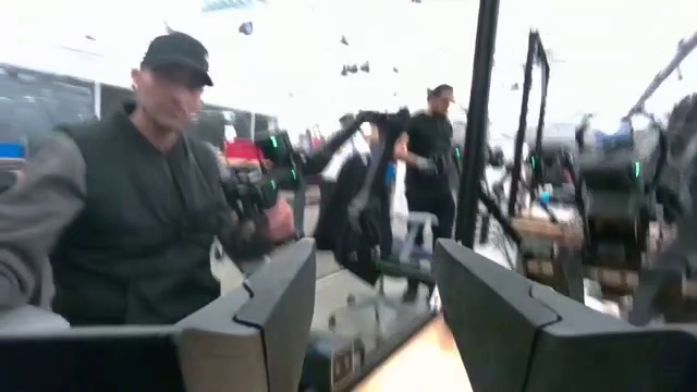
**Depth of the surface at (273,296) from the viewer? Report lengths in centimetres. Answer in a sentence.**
The surface at (273,296) is at a depth of 6.8 centimetres.

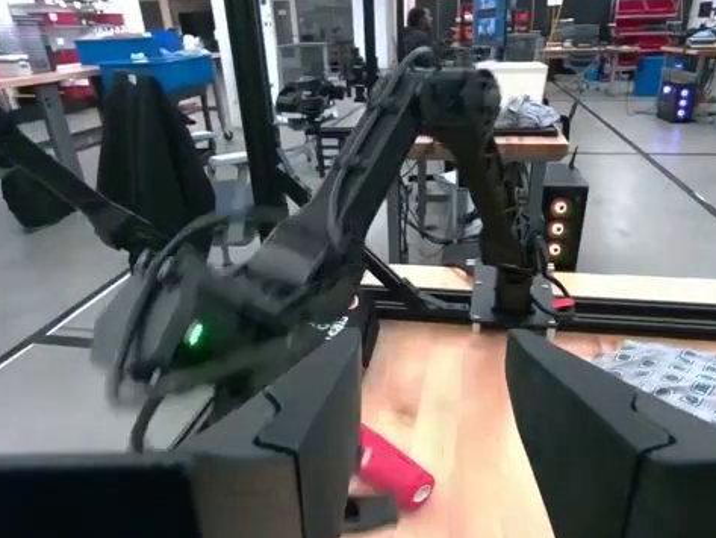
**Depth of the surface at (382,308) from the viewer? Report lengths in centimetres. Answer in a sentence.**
The surface at (382,308) is at a depth of 76.3 centimetres.

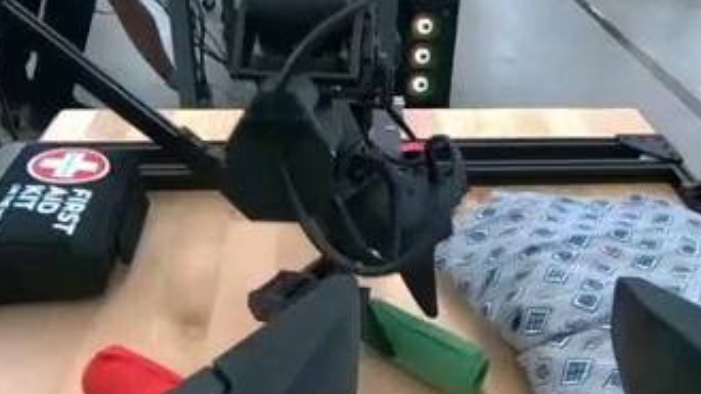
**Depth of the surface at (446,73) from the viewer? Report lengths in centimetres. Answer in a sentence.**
The surface at (446,73) is at a depth of 267.0 centimetres.

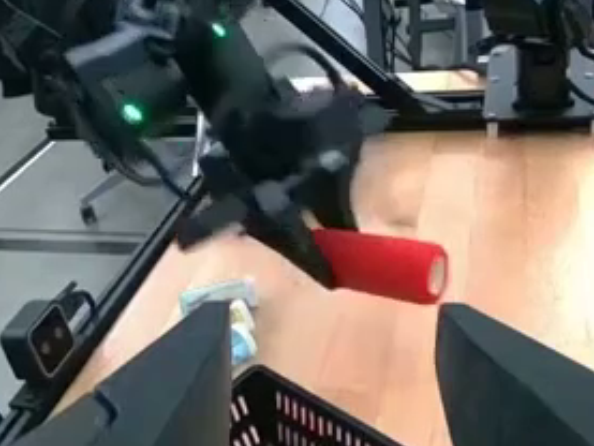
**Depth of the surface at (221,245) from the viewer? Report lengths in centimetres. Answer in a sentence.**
The surface at (221,245) is at a depth of 66.2 centimetres.

